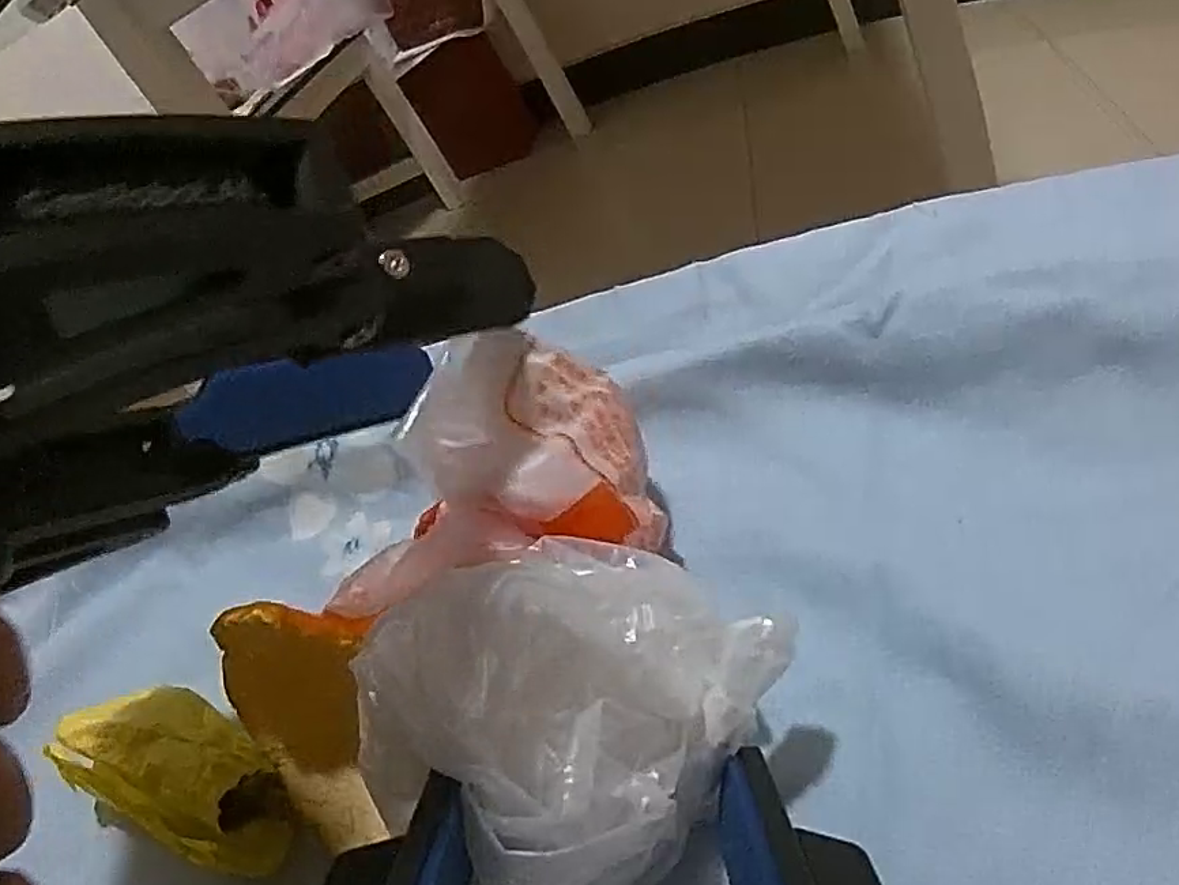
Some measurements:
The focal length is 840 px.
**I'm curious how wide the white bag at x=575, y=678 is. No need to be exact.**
About 5 cm.

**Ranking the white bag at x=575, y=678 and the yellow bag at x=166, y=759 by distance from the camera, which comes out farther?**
The yellow bag.

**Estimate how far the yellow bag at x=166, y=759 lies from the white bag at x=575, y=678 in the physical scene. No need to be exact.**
About 11 cm.

